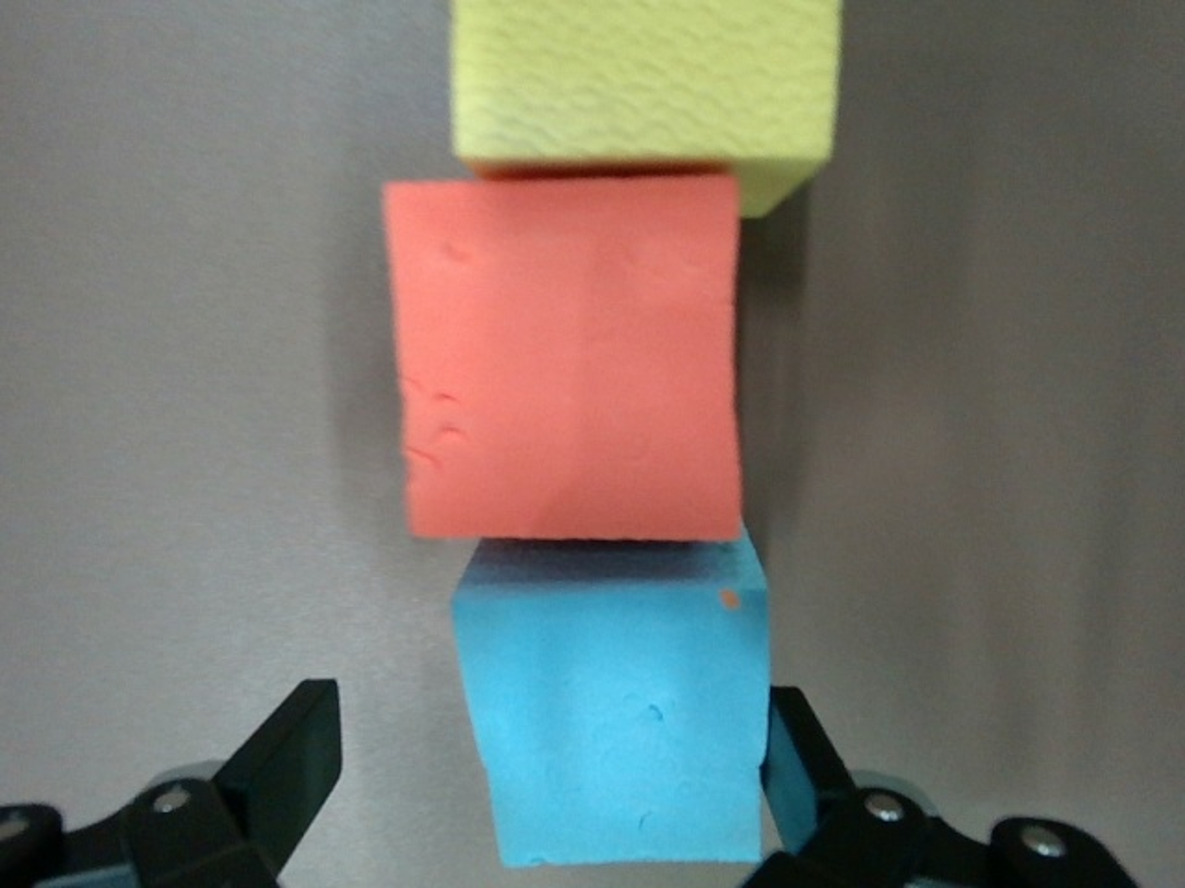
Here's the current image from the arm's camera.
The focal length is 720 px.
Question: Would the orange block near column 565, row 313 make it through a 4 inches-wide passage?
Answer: Yes.

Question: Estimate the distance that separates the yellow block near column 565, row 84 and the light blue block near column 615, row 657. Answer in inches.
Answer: 3.9 inches.

